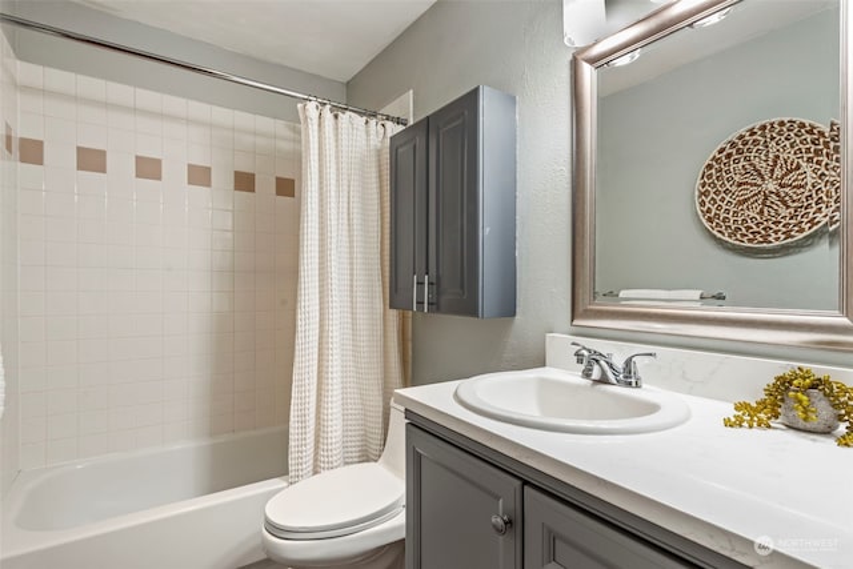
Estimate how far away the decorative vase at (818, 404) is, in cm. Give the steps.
Endpoints: (779, 418), (839, 418)
Actual size ≈ 10.6 cm
Size in pixels = 839 − 779 = 60 px
Focal length ≈ 440 px
Depth = focal length × actual size ÷ size in pixels = 440 × 10.6 ÷ 60 = 77.7 cm
